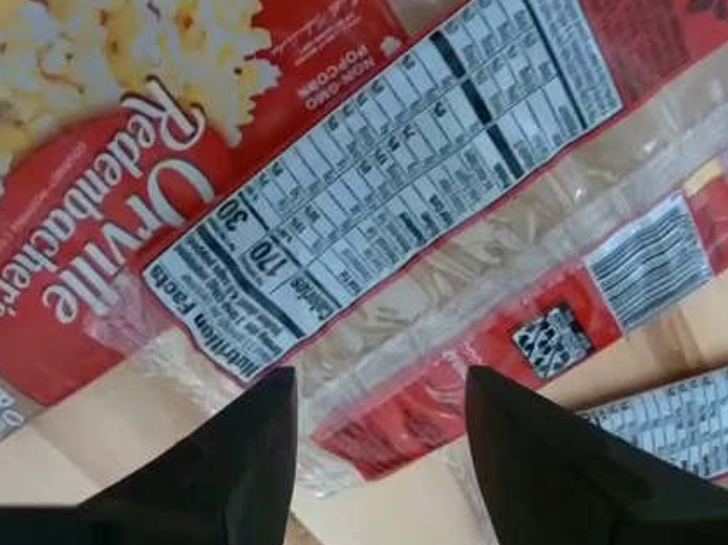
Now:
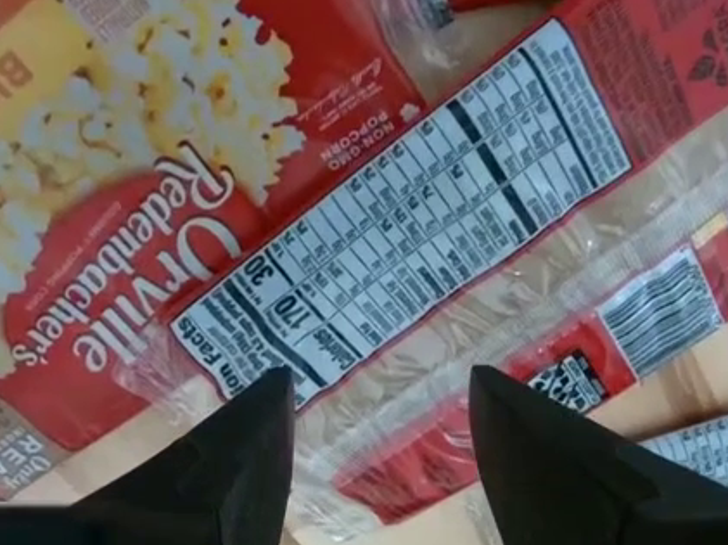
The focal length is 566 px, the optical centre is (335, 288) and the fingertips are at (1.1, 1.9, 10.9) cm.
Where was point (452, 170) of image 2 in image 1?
[434, 108]
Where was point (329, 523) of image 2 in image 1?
[310, 478]
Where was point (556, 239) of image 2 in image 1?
[542, 184]
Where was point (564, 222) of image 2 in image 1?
[552, 166]
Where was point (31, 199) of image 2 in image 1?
out of view
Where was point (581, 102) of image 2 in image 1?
[572, 35]
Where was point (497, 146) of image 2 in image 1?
[482, 82]
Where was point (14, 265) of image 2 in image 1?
out of view
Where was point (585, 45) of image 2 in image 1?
out of view
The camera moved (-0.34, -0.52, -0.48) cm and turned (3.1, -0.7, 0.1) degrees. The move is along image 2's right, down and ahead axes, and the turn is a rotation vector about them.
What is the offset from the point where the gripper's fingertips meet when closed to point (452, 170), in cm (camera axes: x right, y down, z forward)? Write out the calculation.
In image 1: (434, 108)
Lens distortion: small
With the camera's turn undone = (434, 108) rotated by (-3.1, 0.7, -0.1) degrees = (439, 141)
Parallax in y = 141 - 170 = -29 px
Pixels from centre = 141 - 288 = -147 px
Depth = (focal length * move down - pixels from centre * move ahead) / parallax = (566 * (-0.52) - (-147) * (-0.48)) / (-29) = (-294.32 - 70.56) / (-29) = -364.88 / (-29) = 12.6 cm
Right of the camera = (x - centre x) * depth / focal length = (452 - 335) * 12.6 / 566 = 2.6 cm
Down from the camera = (y - centre y) * depth / focal length = (170 - 288) * 12.6 / 566 = -2.6 cm
Offset = (right, down, depth) - fingertips = (2.6, -2.6, 12.6) - (1.1, 1.9, 10.9) = (1.5, -4.5, 1.7) cm
Between the fingers? no
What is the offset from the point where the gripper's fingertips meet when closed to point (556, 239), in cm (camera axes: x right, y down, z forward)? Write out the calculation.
In image 1: (542, 184)
Lens distortion: small
With the camera's turn undone = (542, 184) rotated by (-3.1, 0.7, -0.1) degrees = (548, 215)
Parallax in y = 215 - 239 = -24 px
Pixels from centre = 215 - 288 = -73 px
Depth = (focal length * move down - pixels from centre * move ahead) / parallax = (566 * (-0.52) - (-73) * (-0.48)) / (-24) = (-294.32 - 35.04) / (-24) = -329.36 / (-24) = 13.7 cm
Right of the camera = (x - centre x) * depth / focal length = (556 - 335) * 13.7 / 566 = 5.3 cm
Down from the camera = (y - centre y) * depth / focal length = (239 - 288) * 13.7 / 566 = -1.2 cm
Offset = (right, down, depth) - fingertips = (5.3, -1.2, 13.7) - (1.1, 1.9, 10.9) = (4.2, -3.1, 2.8) cm
Between the fingers? no
